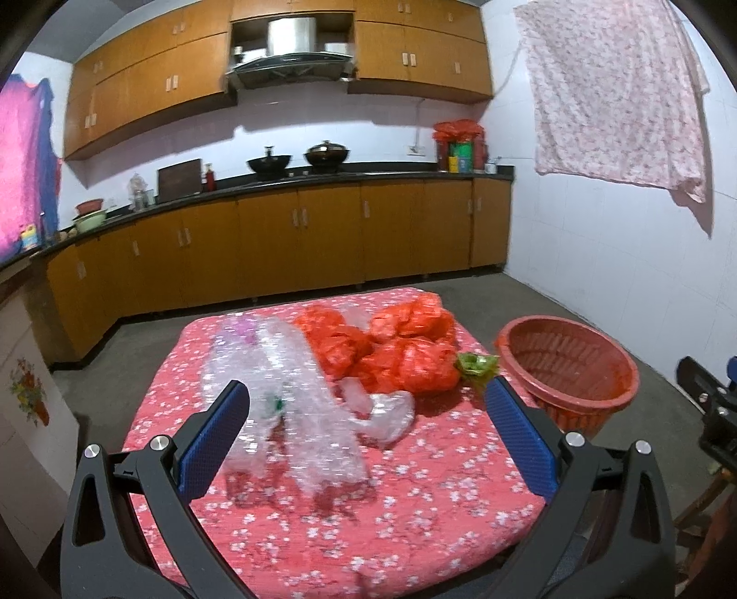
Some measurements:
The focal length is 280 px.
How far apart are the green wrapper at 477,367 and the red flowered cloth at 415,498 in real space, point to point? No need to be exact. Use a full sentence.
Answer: The distance of the green wrapper at 477,367 from the red flowered cloth at 415,498 is about 0.17 meters.
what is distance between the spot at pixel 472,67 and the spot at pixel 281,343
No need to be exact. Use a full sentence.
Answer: The direct distance between the spot at pixel 472,67 and the spot at pixel 281,343 works out to 2.44 meters.
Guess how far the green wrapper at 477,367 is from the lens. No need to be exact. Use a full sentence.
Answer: In camera coordinates, the green wrapper at 477,367 has a depth of 0.31 meters.
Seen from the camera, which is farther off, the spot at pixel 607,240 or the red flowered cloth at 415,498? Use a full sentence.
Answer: For the spot at pixel 607,240 versus the red flowered cloth at 415,498, the deeper object is the spot at pixel 607,240.
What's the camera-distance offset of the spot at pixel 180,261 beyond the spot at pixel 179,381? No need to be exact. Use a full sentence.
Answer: Relative to the spot at pixel 179,381, the spot at pixel 180,261 is further back by 1.17 meters.
